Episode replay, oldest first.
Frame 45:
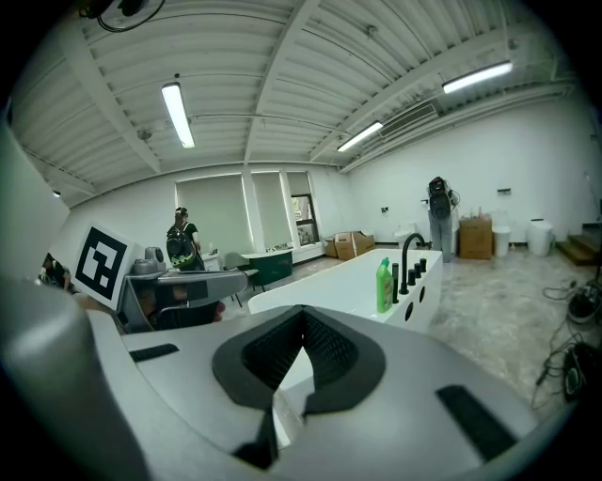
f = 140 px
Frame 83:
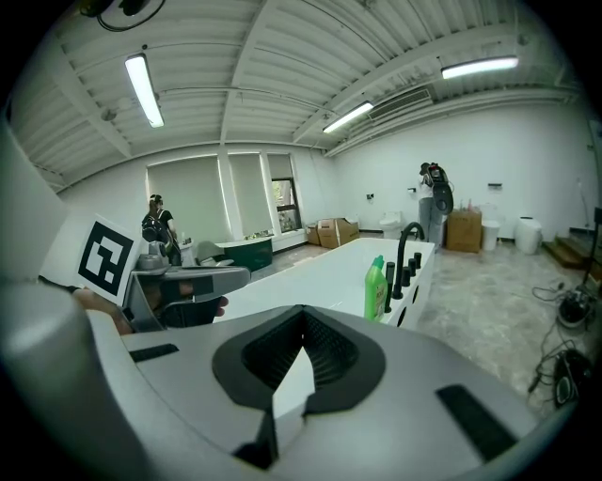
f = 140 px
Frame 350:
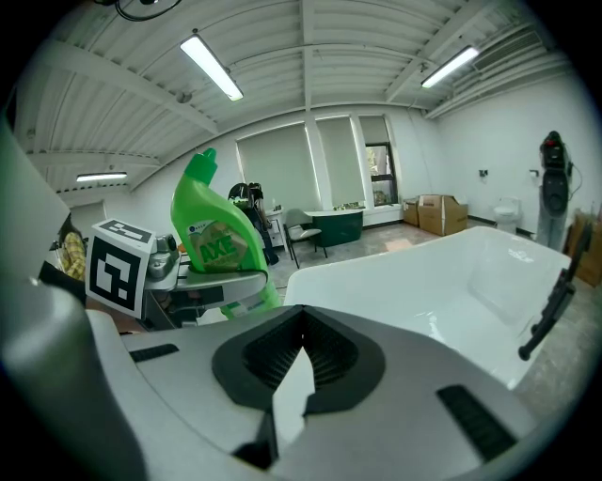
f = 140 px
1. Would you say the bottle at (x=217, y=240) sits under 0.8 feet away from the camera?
Yes
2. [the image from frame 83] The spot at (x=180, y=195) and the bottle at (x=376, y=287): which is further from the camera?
The spot at (x=180, y=195)
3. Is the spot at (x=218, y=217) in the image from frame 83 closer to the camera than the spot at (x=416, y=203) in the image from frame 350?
No
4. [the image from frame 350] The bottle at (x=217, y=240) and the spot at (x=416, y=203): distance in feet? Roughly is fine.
Around 10 feet
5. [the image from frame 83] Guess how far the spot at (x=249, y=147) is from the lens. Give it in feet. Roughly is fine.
Around 9 feet
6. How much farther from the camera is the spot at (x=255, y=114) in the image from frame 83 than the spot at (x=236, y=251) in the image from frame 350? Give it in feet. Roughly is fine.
6 feet
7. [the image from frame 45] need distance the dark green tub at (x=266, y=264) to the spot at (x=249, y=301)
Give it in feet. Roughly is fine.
Around 5 feet
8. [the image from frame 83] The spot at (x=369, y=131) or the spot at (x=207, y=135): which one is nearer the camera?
The spot at (x=207, y=135)
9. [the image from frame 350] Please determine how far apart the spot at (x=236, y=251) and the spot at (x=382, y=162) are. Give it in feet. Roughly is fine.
Around 12 feet
